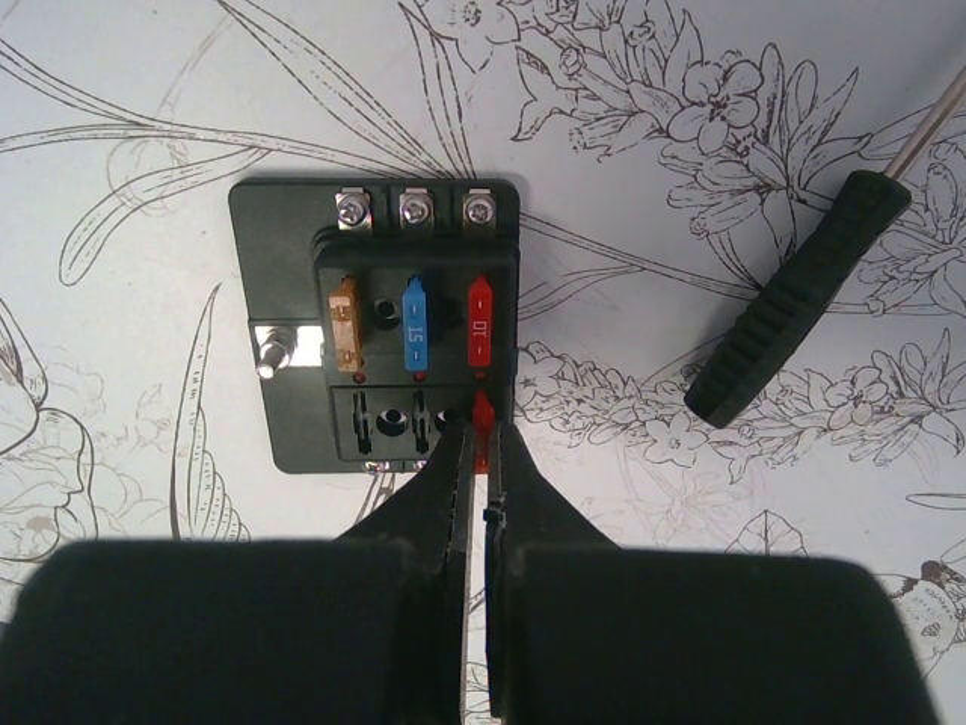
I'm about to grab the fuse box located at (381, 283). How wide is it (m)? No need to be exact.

0.07 m

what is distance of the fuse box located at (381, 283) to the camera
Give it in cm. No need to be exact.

13 cm

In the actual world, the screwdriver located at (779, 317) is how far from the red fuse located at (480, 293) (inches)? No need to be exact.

3 in

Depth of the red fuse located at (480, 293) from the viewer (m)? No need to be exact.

0.13 m

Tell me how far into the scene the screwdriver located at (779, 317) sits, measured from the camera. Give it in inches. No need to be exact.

6 in

